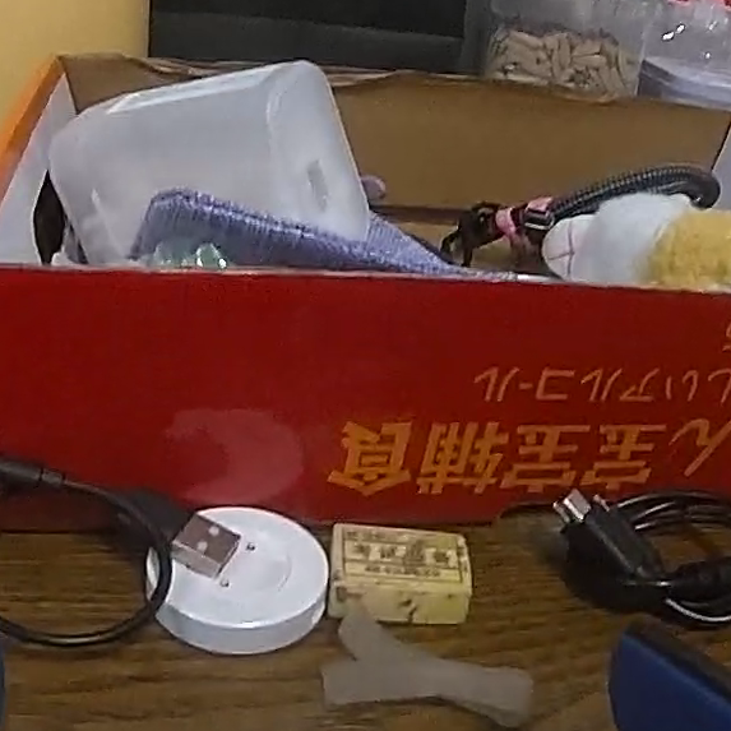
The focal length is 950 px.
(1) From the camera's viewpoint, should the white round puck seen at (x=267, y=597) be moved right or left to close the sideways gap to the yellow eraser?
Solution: Right
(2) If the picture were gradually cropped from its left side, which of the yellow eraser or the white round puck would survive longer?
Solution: The yellow eraser
